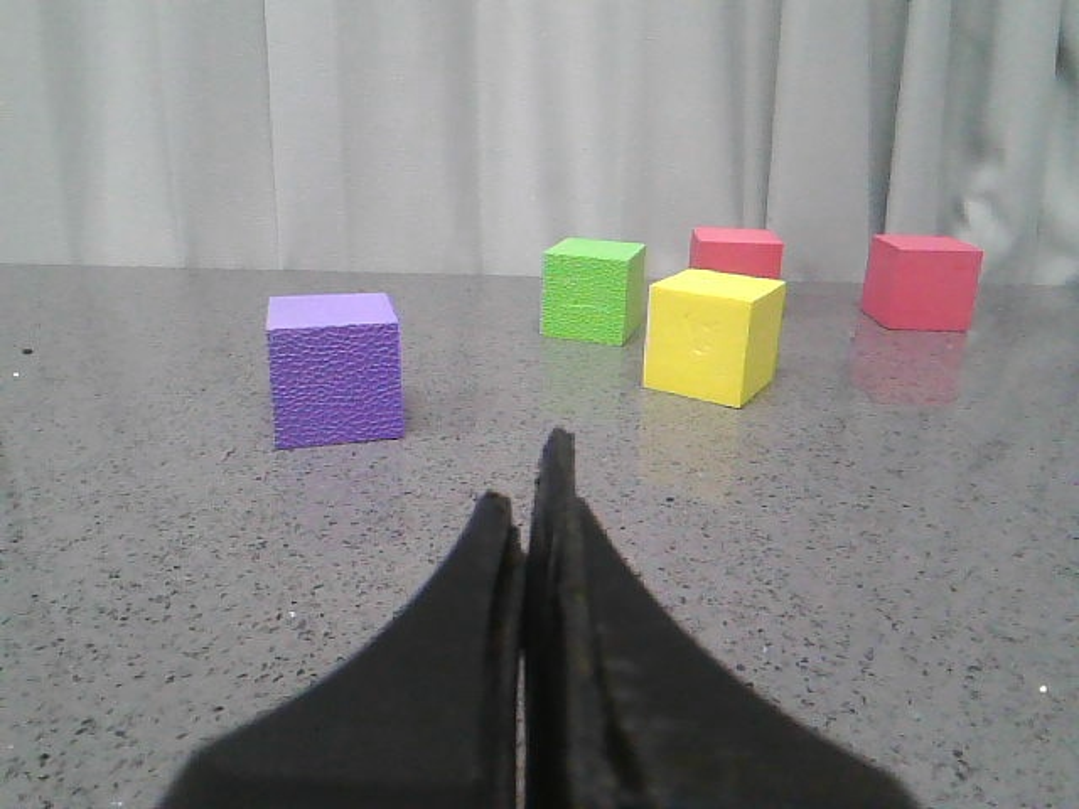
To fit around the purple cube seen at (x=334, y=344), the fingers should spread 59 mm.
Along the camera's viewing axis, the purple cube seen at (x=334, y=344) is 386 mm out.
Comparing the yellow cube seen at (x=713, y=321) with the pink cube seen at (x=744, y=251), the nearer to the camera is the yellow cube.
